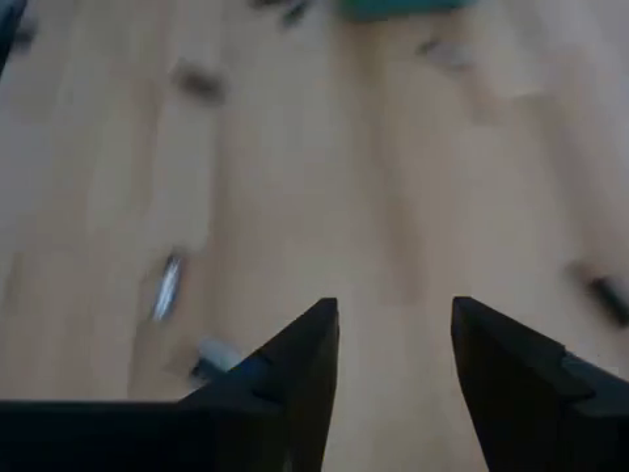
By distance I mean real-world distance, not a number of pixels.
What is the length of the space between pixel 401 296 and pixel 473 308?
0.580 feet

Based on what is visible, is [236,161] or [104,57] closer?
[236,161]

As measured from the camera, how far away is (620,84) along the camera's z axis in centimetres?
32.5

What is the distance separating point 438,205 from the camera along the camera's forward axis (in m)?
0.294

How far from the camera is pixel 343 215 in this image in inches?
11.75

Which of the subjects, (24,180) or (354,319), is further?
(24,180)

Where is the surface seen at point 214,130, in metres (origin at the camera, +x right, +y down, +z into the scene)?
(-0.079, -0.084, 0.346)

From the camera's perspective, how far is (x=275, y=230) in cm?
29.9

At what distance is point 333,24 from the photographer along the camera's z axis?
390 millimetres

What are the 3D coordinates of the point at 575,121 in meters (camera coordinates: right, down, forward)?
(0.203, -0.089, 0.314)

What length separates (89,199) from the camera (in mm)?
328

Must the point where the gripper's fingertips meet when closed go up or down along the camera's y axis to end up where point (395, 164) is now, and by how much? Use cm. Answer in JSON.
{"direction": "up", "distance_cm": 7.2}

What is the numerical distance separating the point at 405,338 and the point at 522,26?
0.302 meters

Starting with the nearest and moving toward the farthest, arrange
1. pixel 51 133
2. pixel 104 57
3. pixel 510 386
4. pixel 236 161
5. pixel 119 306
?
1. pixel 510 386
2. pixel 119 306
3. pixel 236 161
4. pixel 51 133
5. pixel 104 57

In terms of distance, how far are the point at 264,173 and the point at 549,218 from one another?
0.206 meters

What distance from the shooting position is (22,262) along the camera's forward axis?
0.309 m

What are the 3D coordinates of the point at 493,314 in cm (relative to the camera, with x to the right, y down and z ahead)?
(3.9, 1.7, 9.0)

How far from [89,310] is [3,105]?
8.67 inches

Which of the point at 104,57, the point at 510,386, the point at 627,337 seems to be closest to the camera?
the point at 510,386

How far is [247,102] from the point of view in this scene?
0.356 m

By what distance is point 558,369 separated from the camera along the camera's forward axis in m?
0.063

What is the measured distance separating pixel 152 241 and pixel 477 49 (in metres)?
0.307

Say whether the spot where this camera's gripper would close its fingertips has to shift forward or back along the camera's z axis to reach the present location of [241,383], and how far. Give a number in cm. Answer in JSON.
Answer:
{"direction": "back", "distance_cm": 4.4}

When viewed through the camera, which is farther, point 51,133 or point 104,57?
point 104,57

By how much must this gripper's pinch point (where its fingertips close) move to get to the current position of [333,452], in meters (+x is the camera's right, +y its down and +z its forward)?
(-0.009, 0.100, 0.125)

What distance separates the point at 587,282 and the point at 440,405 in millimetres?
124

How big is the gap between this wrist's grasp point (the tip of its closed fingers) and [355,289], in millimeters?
167
